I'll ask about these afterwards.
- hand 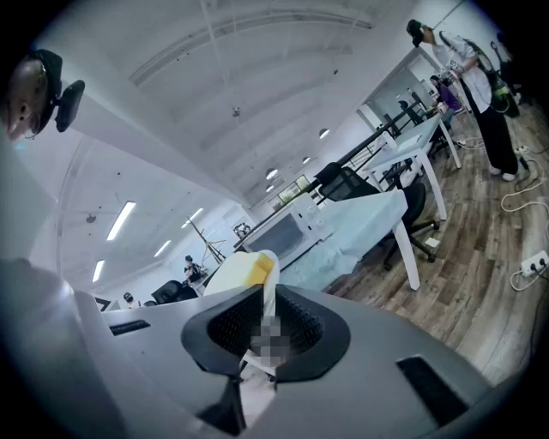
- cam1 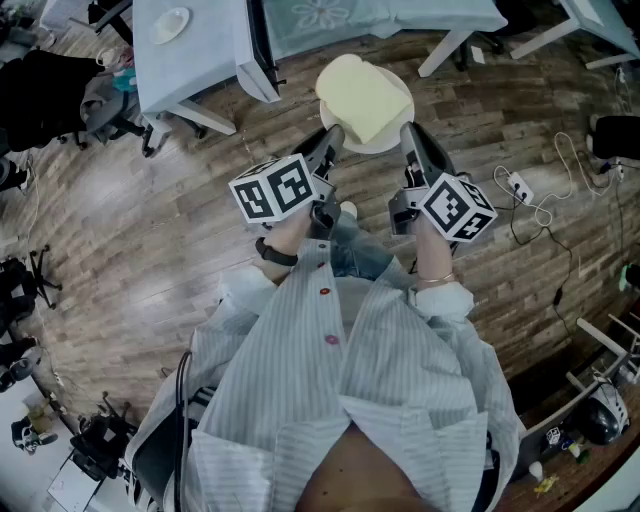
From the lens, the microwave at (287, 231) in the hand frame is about 0.662 meters away.
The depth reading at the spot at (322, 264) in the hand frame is 0.476 meters.
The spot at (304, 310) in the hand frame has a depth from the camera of 0.069 meters.
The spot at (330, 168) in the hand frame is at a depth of 1.269 meters.
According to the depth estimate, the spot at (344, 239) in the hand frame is 0.499 meters from the camera.
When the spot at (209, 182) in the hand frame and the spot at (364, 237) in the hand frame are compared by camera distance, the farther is the spot at (209, 182) in the hand frame.
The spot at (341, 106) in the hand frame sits 3.808 meters from the camera.
